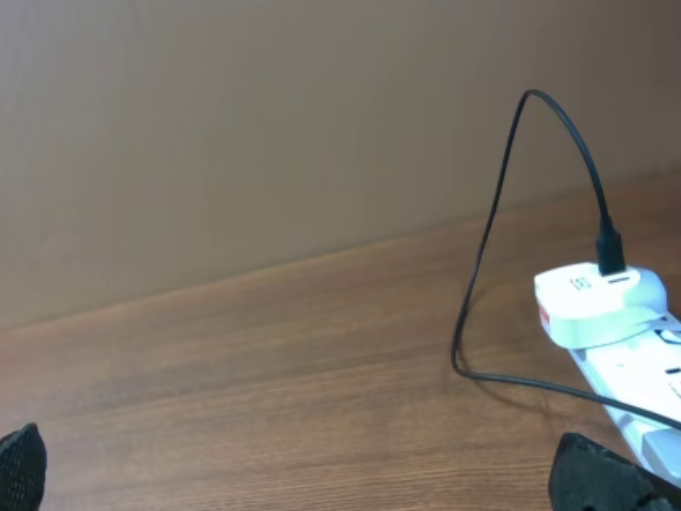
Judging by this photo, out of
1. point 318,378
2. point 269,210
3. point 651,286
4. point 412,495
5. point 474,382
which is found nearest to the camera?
point 412,495

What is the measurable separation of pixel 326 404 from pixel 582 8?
17.38 inches

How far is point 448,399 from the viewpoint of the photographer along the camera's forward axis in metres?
0.364

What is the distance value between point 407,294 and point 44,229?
18.68 inches

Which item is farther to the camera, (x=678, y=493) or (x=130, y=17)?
(x=130, y=17)

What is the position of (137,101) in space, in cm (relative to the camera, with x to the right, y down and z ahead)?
(-22.8, -17.2, 57.3)

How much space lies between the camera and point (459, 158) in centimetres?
59.2

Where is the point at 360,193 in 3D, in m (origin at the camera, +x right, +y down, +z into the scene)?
(0.022, -0.071, 0.614)

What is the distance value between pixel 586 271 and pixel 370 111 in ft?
0.994

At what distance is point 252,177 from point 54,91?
0.242 metres

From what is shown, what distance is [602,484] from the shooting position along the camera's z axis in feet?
0.270

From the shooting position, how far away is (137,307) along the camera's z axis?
0.667 meters

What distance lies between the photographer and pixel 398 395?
1.253ft

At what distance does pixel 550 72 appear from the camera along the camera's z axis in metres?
0.549

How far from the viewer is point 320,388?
0.414 meters

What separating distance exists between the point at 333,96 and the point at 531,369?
34.4cm

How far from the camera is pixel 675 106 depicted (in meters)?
0.560

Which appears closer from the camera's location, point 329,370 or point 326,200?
point 329,370

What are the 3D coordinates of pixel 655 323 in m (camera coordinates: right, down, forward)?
(0.192, 0.042, 0.336)

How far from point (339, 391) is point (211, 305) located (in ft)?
0.845

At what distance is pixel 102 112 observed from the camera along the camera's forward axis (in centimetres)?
58.0

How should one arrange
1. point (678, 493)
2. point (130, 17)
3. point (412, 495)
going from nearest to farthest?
point (678, 493) → point (412, 495) → point (130, 17)

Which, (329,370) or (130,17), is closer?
(329,370)
